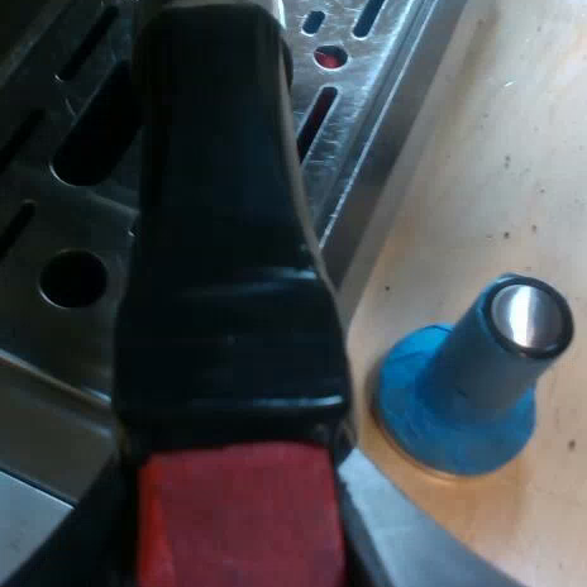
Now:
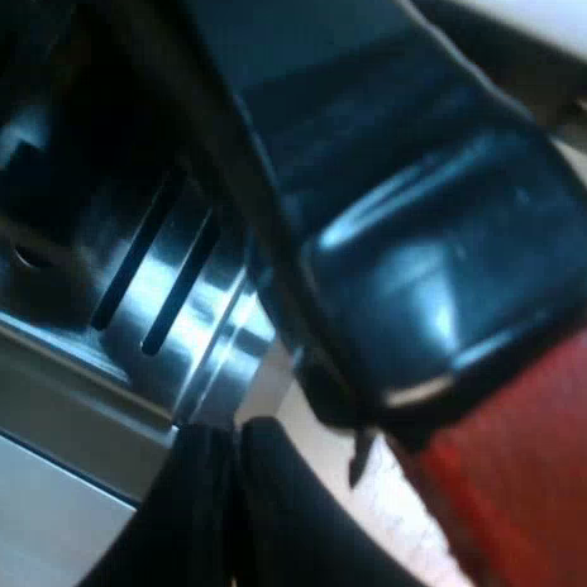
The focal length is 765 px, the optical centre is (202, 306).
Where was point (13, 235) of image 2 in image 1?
[37, 277]
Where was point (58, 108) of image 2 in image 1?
[83, 167]
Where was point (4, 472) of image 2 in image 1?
[20, 517]
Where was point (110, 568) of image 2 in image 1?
on the gripper
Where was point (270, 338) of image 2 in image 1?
hidden
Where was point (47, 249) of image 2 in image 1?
[72, 289]
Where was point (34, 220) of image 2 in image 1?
[59, 263]
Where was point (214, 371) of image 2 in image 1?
hidden
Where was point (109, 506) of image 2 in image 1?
hidden
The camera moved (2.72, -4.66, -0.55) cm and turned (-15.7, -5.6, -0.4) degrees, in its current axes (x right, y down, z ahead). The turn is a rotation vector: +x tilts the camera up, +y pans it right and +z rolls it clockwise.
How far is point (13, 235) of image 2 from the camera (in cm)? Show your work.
Match in image 1: (37, 277)
Lens distortion: small
Without the rotation = (37, 277) rotated by (15.7, 5.6, 0.4) degrees = (109, 61)
Disparity in y = 61 - 235 = -174 px
Pixels from centre = 61 - 306 = -245 px
Depth = (focal length × move down - pixels from centre × move ahead) / disparity = (765 × (-4.66) - (-245) × (-0.55)) / (-174) = (-3564.9 - 134.75) / (-174) = -3699.65 / (-174) = 21.3 cm
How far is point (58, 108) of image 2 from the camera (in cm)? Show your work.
Match in image 1: (83, 167)
Lens distortion: small
Without the rotation = (83, 167) rotated by (15.7, 5.6, 0.4) degrees = (153, -65)
Disparity in y = -65 - 108 = -173 px
Pixels from centre = -65 - 306 = -371 px
Depth = (focal length × move down - pixels from centre × move ahead) / disparity = (765 × (-4.66) - (-371) × (-0.55)) / (-173) = (-3564.9 - 204.05) / (-173) = -3768.95 / (-173) = 21.8 cm
